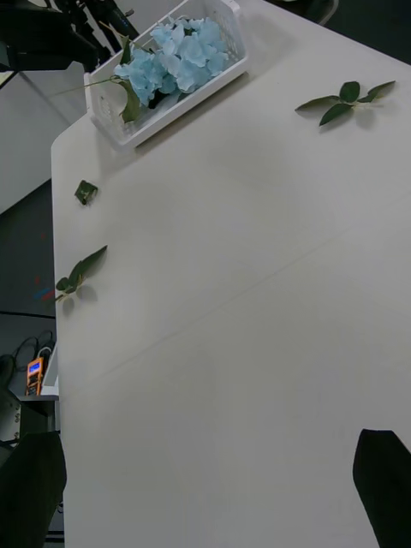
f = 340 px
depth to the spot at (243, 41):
0.663m
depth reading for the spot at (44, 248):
2.404m
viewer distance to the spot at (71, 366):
0.543m
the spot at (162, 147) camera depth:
0.742m
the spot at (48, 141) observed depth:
2.467m
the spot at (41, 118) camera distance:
2.295m
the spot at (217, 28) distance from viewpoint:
0.699m
